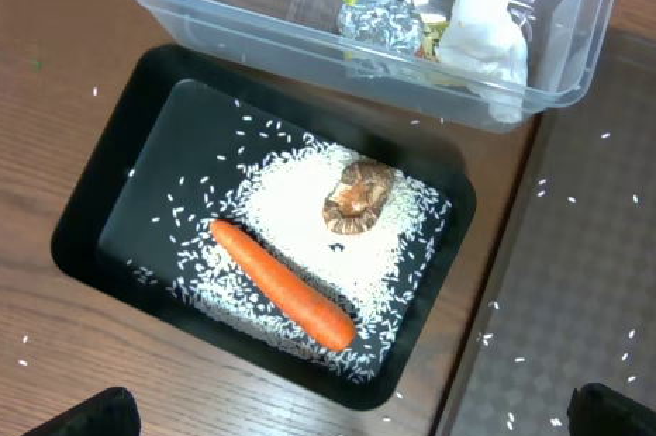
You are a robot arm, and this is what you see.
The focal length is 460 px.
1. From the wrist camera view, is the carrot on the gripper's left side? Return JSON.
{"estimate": true}
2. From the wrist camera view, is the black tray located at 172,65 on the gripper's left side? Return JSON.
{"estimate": true}
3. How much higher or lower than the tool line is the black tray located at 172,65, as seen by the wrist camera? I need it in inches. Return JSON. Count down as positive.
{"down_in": -1.7}
